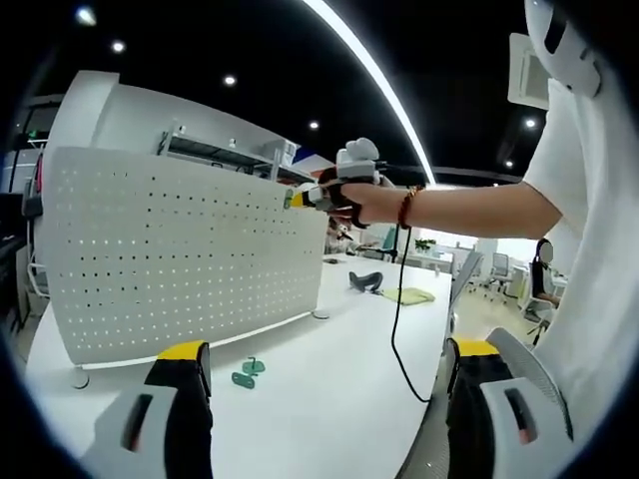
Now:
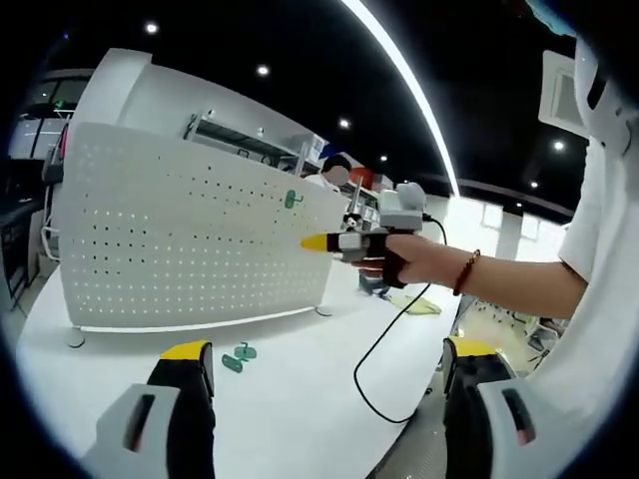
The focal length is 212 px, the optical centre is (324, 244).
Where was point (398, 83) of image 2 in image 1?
[365, 79]
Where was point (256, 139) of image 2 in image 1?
[228, 150]
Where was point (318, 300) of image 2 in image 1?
[313, 305]
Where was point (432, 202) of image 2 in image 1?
hidden
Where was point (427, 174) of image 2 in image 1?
[402, 166]
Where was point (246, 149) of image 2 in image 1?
[219, 161]
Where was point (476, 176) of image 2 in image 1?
[451, 162]
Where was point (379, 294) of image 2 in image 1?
[372, 290]
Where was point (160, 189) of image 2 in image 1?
[144, 211]
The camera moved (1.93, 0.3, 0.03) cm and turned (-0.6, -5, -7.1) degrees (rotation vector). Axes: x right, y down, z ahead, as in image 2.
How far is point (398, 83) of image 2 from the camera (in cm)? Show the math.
In image 1: (365, 79)
Lens distortion: too large to triangulate
Estimated depth ≈ 199.4 cm
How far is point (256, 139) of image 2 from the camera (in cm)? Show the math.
In image 1: (228, 150)
Lens distortion: too large to triangulate
Estimated depth ≈ 220.0 cm
